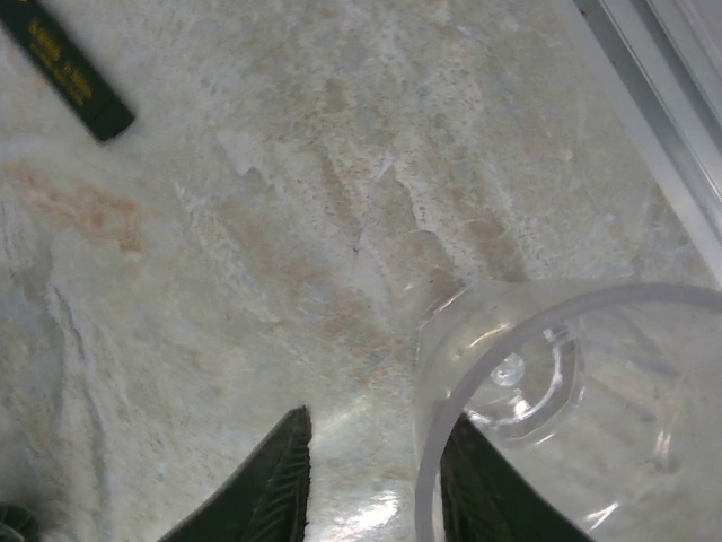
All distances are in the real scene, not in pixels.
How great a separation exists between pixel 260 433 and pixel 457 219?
11.2 cm

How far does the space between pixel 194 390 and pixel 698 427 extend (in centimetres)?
19.8

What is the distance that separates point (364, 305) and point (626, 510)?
5.32 inches

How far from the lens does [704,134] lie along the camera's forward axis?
0.17m

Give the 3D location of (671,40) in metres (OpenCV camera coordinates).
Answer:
(0.116, -0.087, 0.165)

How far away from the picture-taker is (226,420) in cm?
17.1

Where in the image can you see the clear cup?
[586,395]

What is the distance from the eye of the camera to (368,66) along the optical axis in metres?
0.16

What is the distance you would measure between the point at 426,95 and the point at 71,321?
158 millimetres

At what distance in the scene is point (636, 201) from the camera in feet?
0.54

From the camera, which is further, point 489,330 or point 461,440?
point 489,330

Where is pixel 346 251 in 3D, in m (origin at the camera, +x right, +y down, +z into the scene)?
(-0.007, -0.008, 0.165)

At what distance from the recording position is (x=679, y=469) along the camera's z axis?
6.87 inches

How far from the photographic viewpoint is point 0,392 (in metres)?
0.17

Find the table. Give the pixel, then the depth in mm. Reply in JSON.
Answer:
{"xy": [226, 226], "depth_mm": 163}

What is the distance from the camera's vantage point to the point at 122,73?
0.16 m

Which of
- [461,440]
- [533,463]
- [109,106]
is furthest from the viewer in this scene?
[533,463]

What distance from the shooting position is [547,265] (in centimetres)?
16.6

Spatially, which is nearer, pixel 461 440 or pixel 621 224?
pixel 461 440
